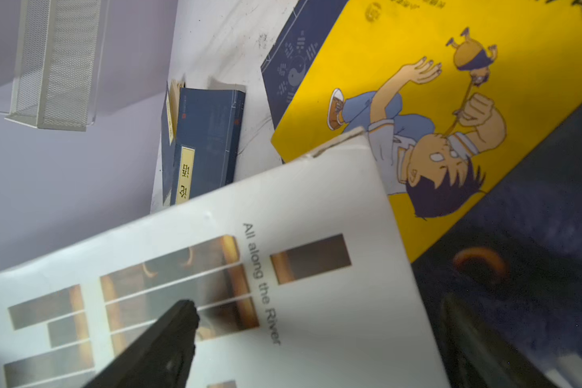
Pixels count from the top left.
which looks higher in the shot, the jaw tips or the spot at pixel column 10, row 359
The jaw tips

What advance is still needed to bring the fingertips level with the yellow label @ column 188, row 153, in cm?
28.4 centimeters

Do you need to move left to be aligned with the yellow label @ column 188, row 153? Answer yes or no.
Yes

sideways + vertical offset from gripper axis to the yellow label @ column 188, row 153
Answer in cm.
Left 17.4 centimeters / down 8.1 centimeters

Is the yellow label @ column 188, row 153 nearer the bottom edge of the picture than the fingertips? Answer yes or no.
No

